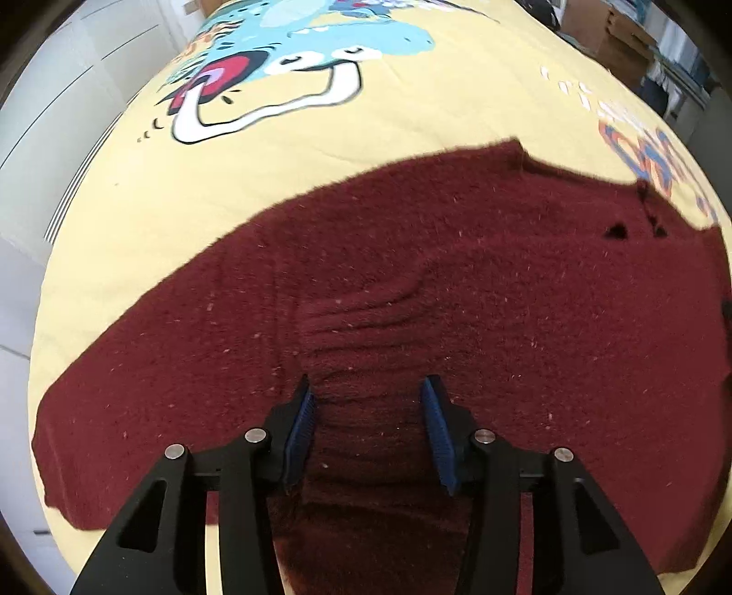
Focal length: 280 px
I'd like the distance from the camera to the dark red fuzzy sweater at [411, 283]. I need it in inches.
It's 5.1 in away.
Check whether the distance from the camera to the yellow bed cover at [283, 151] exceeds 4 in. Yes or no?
Yes
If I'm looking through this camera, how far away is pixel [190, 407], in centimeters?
Depth: 12.0 cm.
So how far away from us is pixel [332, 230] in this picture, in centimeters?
14.2 cm, roughly.
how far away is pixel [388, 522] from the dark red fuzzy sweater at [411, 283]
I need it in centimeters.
They're about 11.3 cm apart.
